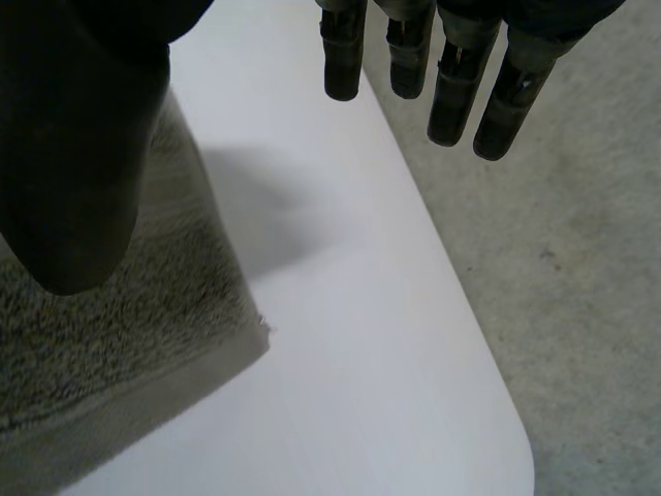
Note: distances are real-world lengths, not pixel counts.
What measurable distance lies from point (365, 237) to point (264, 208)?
12.2 cm

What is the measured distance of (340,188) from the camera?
1.152 feet

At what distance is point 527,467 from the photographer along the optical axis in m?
0.487

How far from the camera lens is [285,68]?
0.344 meters

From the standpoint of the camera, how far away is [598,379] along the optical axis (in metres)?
0.459

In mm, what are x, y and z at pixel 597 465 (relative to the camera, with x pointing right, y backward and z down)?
(320, -477, 262)

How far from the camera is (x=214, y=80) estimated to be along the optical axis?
0.862 ft

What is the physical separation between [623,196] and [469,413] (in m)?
0.271

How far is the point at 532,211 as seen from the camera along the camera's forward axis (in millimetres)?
458

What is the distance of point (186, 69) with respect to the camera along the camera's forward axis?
0.804 ft

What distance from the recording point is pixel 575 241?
442 mm

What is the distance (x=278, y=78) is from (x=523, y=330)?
0.400 m

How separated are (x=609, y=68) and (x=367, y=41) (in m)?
0.267

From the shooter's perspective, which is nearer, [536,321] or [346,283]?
[346,283]

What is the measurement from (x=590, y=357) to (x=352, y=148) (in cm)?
35.8

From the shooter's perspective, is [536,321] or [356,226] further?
[536,321]

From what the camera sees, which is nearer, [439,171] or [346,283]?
[346,283]

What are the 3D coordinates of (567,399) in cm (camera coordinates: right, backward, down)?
(28.7, -48.0, 18.4)

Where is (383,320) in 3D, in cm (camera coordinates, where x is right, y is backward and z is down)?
(4.7, -34.0, 6.4)

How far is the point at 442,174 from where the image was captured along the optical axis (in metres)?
0.499

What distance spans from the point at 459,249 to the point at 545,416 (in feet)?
0.759
